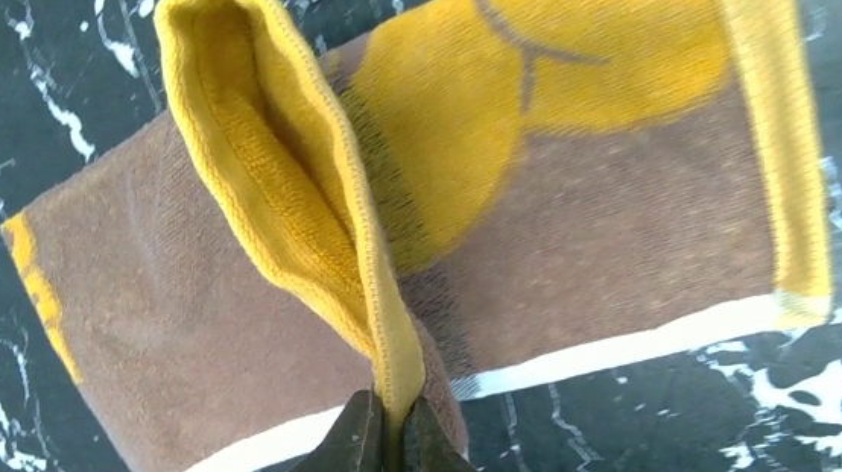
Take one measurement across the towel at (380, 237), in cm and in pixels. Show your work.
Physical span ~ 30.7 cm
Edges: (8, 244), (826, 230)
Apparent span = sqrt((826 - 8)**2 + (244 - 230)**2) = 818 px
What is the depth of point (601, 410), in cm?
23.1
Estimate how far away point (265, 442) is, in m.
0.279
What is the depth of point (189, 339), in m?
0.267
